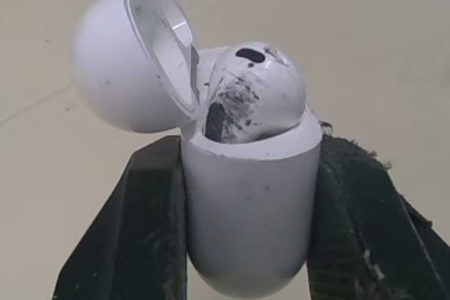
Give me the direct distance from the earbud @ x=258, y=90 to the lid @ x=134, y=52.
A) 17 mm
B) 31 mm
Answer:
A
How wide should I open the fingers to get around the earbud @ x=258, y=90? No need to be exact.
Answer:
13 mm.
